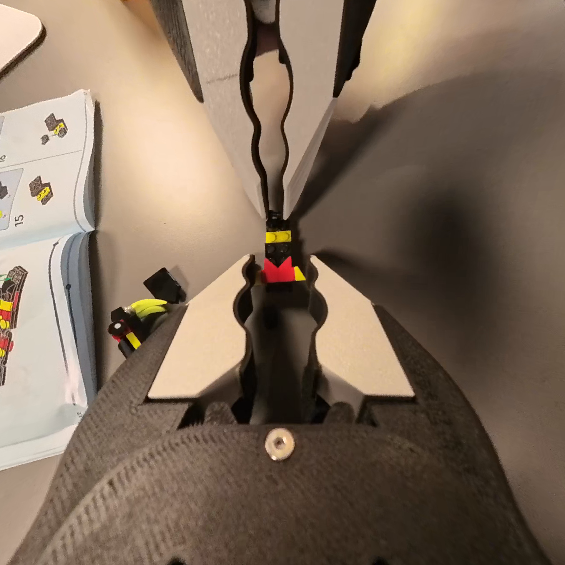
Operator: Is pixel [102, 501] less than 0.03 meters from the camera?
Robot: no
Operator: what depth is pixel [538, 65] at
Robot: approximately 0.20 meters
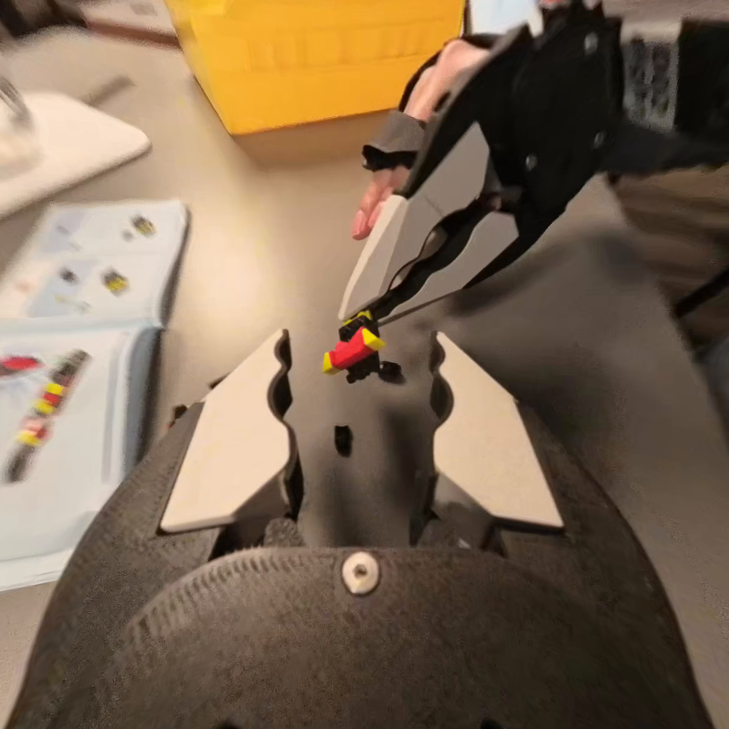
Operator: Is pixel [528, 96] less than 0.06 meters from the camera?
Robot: no
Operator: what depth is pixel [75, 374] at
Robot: approximately 0.15 meters
